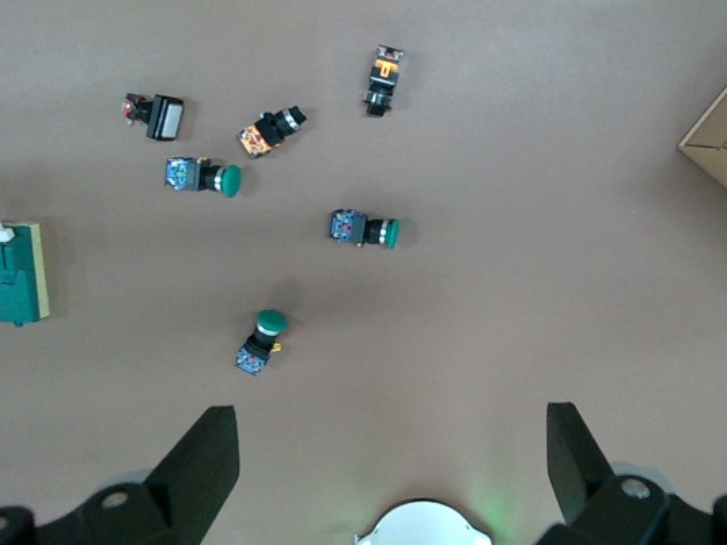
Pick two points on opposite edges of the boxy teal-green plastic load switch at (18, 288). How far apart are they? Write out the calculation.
Actual size ≈ 12.2 cm
Opposite edges: (11, 225), (23, 323)
Size in pixels = √((23 − 11)² + (323 − 225)²) = 99 px
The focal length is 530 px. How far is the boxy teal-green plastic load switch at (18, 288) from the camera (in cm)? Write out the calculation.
Depth = focal length × actual size ÷ size in pixels = 530 × 12.2 ÷ 99 = 65.3 cm
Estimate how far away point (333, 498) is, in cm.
72.1
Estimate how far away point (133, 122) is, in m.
0.622
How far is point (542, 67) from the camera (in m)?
0.614
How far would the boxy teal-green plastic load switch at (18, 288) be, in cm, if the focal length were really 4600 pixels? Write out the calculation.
Depth = focal length × actual size ÷ size in pixels = 4600 × 12.2 ÷ 99 = 566.9 cm
